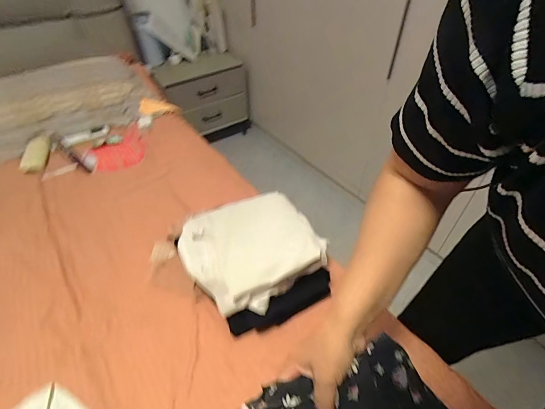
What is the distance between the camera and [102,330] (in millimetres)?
621

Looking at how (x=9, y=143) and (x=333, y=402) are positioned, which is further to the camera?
(x=9, y=143)

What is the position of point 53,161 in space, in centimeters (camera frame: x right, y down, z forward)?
(-73.7, -14.3, 102.5)

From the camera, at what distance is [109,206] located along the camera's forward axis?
894 millimetres

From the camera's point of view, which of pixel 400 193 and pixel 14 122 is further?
pixel 14 122

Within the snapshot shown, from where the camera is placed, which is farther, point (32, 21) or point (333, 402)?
point (32, 21)

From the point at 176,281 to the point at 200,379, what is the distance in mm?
220

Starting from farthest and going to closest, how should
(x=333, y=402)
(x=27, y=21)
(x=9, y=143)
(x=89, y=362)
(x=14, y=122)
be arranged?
(x=27, y=21) → (x=14, y=122) → (x=9, y=143) → (x=89, y=362) → (x=333, y=402)

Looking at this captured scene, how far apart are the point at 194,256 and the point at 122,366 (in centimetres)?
23.5

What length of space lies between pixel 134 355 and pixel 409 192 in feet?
1.833

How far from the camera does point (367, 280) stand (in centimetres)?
35.4

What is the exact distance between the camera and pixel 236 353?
0.574 m

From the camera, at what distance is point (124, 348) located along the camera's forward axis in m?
0.590

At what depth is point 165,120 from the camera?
1.248 m

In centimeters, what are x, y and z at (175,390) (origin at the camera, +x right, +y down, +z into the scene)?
(-16.9, 32.4, 53.7)

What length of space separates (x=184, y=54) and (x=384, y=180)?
1843 mm

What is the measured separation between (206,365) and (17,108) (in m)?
1.261

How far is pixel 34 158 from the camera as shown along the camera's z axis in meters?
1.031

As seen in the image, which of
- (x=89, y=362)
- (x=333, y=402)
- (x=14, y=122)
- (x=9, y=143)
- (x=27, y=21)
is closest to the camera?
(x=333, y=402)

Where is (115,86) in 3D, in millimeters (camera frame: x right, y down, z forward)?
(-672, -503, 1315)

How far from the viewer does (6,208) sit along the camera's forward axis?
33.28 inches

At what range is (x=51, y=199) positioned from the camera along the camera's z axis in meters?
0.885

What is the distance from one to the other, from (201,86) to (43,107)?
793mm
